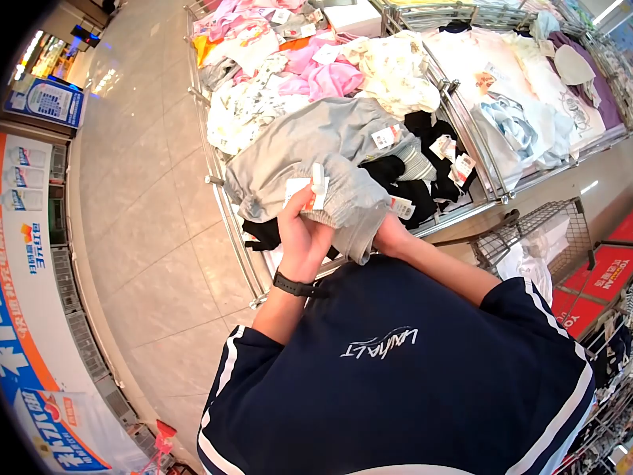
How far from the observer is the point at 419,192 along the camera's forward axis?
1.936 feet

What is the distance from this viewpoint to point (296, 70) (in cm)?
62.2

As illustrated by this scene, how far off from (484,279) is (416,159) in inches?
15.32

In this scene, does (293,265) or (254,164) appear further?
(254,164)

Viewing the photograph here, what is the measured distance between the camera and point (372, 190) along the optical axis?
30.6 cm

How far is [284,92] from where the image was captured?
610 mm

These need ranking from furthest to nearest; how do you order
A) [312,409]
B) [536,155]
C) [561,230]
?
[561,230] > [536,155] > [312,409]

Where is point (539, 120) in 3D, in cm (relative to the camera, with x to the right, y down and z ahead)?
(71.7, -40.1, 47.1)

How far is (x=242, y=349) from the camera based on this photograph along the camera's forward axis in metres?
0.346

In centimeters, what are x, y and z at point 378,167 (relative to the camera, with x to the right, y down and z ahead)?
(15.3, -17.7, 57.8)

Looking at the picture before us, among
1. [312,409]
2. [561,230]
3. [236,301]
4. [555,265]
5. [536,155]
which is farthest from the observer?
[236,301]

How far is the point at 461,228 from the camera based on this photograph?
4.435 feet

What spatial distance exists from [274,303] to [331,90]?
565 mm

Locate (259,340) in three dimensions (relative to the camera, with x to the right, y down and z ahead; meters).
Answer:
(-0.097, 0.166, 0.363)

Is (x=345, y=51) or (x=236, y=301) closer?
(x=345, y=51)

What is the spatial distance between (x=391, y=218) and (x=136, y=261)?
2178mm

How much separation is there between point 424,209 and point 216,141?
67.2 cm

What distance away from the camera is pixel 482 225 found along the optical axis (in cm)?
127.3

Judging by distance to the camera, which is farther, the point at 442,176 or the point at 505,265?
the point at 505,265

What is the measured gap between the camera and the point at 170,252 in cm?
168.8

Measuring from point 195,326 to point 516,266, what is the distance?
2.130 m

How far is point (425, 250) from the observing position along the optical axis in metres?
0.373

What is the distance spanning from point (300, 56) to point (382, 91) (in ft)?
0.905
